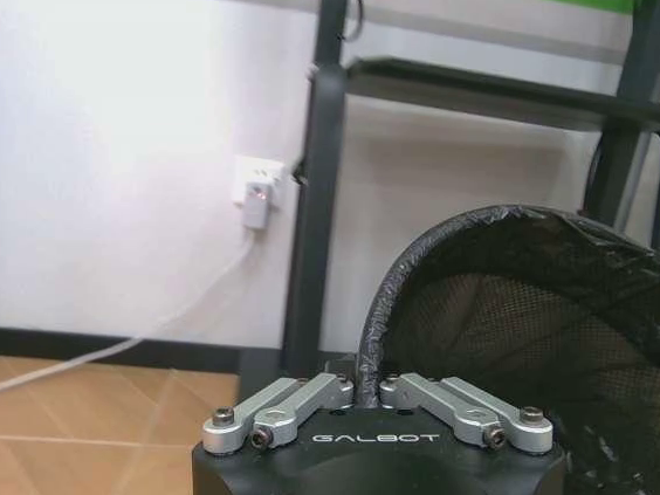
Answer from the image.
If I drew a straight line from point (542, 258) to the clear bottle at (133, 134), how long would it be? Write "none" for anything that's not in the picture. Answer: none
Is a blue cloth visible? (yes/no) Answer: no
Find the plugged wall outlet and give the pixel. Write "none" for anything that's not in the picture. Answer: (255, 193)
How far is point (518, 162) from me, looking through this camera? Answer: approximately 881 millimetres
